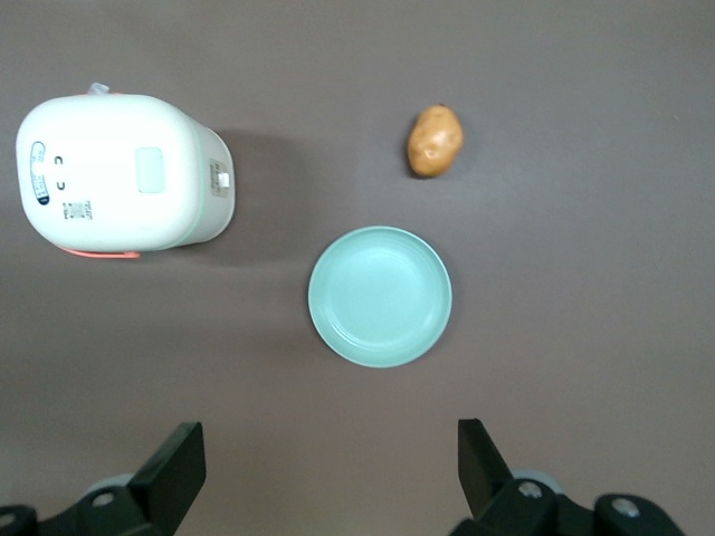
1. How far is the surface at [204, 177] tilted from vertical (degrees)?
1°
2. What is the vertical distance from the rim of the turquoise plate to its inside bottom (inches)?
0.5 in
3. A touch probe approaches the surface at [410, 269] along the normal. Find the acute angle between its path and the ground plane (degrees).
84°
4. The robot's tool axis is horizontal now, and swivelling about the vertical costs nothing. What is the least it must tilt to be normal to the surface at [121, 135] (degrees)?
86°
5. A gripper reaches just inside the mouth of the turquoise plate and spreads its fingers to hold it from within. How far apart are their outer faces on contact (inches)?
7.2 in
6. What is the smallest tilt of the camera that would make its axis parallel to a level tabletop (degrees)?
84°
